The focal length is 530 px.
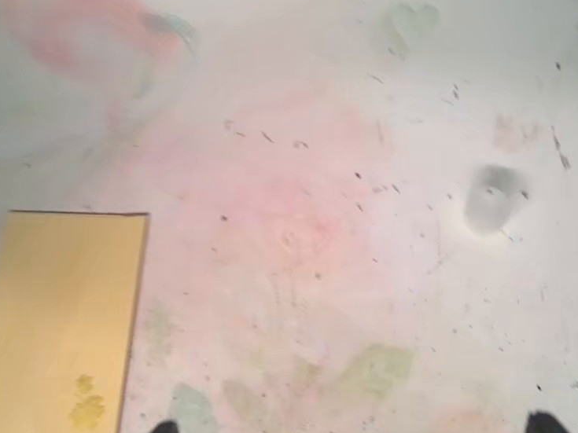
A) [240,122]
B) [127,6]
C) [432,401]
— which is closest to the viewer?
[432,401]

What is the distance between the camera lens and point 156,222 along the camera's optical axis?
1.266 ft

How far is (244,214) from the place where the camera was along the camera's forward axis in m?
0.371

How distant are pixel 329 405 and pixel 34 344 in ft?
0.671

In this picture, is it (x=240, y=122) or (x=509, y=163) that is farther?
(x=240, y=122)

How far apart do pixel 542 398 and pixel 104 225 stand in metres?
0.301

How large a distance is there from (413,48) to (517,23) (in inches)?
2.91

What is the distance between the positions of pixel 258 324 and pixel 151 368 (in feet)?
0.245

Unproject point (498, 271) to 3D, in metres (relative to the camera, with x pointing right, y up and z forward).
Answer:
(0.131, -0.031, 0.323)

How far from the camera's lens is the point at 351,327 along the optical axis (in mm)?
342

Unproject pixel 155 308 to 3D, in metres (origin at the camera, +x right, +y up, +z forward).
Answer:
(-0.085, -0.055, 0.376)

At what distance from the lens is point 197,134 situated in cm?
38.9

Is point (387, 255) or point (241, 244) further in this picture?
point (241, 244)

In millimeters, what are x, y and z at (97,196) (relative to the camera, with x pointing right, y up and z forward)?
(-134, 15, 401)

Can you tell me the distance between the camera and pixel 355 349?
339 millimetres

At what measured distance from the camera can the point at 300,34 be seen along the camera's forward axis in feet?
1.250

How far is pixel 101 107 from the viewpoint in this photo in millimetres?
413

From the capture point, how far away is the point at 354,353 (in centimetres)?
33.9

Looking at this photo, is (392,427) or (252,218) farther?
(252,218)

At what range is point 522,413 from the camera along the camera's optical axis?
310mm

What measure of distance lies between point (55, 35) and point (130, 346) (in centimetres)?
23.6

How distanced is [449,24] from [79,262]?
11.91 inches

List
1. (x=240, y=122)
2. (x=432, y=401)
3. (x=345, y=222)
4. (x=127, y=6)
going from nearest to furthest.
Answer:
(x=432, y=401) → (x=345, y=222) → (x=240, y=122) → (x=127, y=6)
